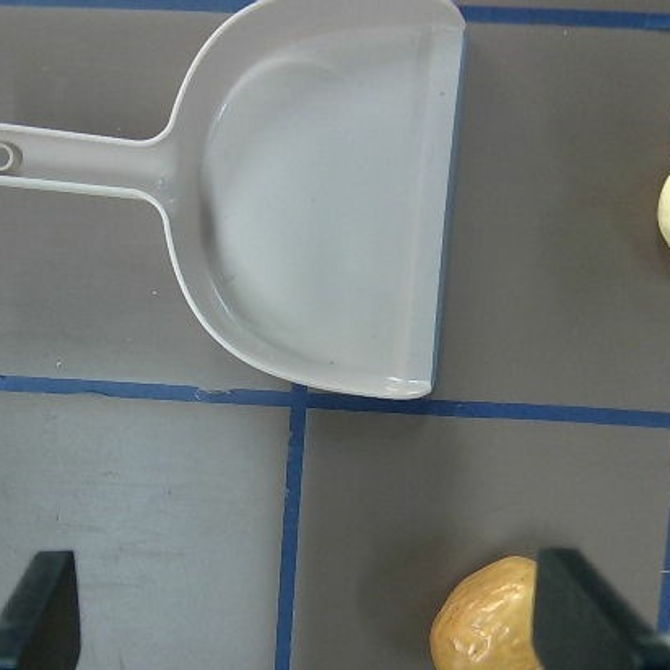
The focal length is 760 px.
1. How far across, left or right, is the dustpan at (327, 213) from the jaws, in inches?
right 1.1
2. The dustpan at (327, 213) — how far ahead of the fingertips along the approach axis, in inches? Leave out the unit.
12.8
